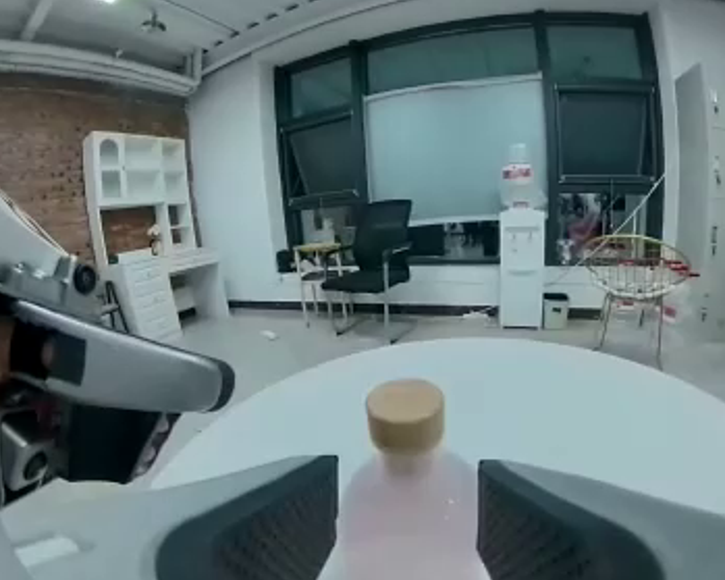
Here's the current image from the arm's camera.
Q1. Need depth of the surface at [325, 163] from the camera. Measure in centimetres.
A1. Looks like 310.4 cm.

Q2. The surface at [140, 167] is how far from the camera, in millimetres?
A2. The depth is 2683 mm.

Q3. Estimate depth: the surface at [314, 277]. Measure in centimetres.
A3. It's roughly 263.6 cm from the lens.

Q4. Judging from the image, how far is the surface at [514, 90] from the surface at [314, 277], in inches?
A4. Around 91.4 in, point to point.

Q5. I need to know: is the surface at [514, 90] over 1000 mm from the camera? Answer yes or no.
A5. yes

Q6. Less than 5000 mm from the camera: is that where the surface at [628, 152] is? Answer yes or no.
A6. yes

